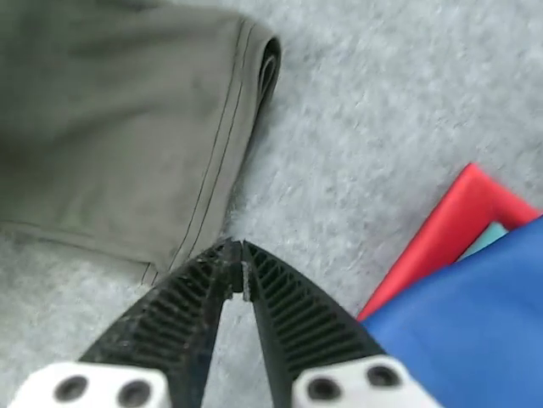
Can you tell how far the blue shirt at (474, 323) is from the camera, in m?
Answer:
Maybe 0.213 m.
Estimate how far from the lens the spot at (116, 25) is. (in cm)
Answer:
The spot at (116, 25) sits about 21.8 cm away.
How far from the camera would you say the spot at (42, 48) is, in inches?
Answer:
That's 8.5 in.
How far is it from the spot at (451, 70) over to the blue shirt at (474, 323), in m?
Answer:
It's about 0.150 m.
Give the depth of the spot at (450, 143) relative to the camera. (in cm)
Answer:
Close to 24.7 cm.
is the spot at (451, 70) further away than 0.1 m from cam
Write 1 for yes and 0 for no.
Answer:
1
